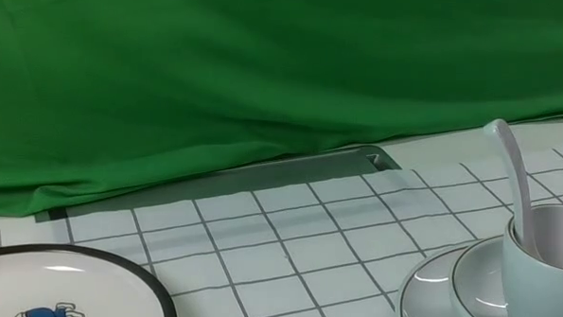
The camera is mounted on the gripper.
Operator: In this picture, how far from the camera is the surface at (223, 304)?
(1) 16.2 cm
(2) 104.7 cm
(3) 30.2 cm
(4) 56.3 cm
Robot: (4)
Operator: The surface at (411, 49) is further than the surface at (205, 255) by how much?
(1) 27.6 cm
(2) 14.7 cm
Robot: (2)
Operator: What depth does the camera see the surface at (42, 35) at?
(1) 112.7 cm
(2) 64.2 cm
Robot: (2)
